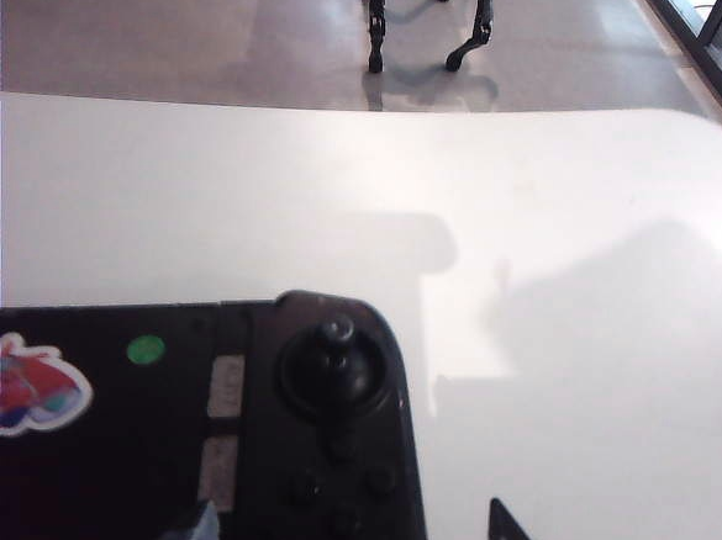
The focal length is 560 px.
The lateral move that lines the hand up with the green light @ (146, 349) is 6.7 cm left.
With respect to the gripper tips, the lateral displacement of the glossy paper sticker @ (45, 392) is 8.9 cm left.
To be level with the green light @ (146, 349), the gripper must still advance 6.7 cm.
